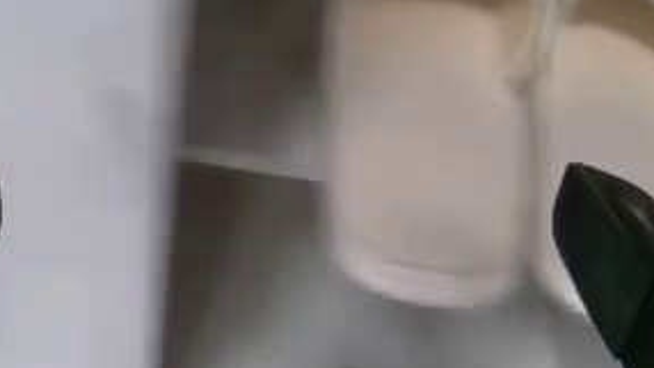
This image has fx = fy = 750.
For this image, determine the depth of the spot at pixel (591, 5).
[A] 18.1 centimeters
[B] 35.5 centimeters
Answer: B
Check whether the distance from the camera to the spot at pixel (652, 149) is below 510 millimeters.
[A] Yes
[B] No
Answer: A
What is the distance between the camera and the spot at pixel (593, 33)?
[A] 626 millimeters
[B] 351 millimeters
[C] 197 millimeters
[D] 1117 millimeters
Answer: B
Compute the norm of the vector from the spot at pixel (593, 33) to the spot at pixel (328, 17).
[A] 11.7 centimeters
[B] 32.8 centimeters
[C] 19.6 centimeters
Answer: A
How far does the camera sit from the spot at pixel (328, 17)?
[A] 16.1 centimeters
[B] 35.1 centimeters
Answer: B
